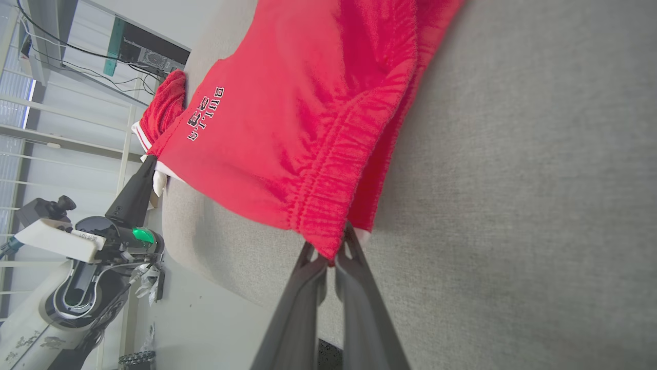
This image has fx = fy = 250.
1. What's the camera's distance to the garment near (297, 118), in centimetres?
From the viewpoint of this photo, the garment near (297, 118) is 15.3 centimetres away.
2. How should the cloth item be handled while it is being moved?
Grip it firmly by the edge and move it slowly so it doesn't slip or bunch up.
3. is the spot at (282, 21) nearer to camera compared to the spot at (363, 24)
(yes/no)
No
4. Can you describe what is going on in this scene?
A gripper is pinching the gathered edge of a red garment with dark lettering, which lies on a grey fabric-like surface. Another robot arm with a dark gripper is at the left, near the far end of the garment. Behind it are a white rack-like frame and some cables.
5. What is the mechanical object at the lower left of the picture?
A robot arm
